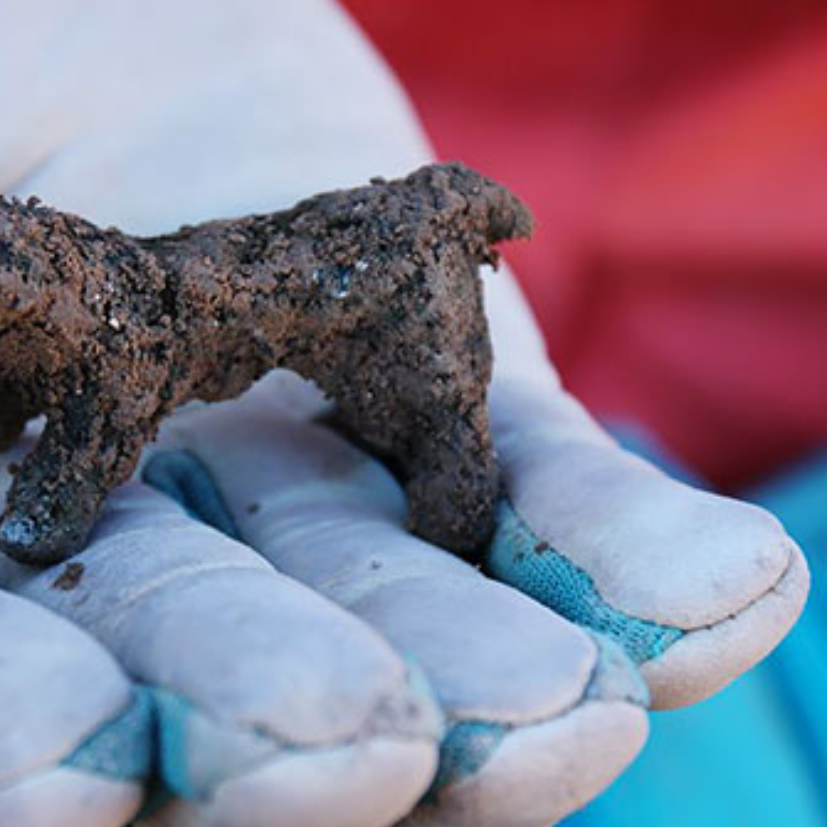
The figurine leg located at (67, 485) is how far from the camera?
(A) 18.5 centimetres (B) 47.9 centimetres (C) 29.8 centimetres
(A)
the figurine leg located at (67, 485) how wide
0.8 centimetres
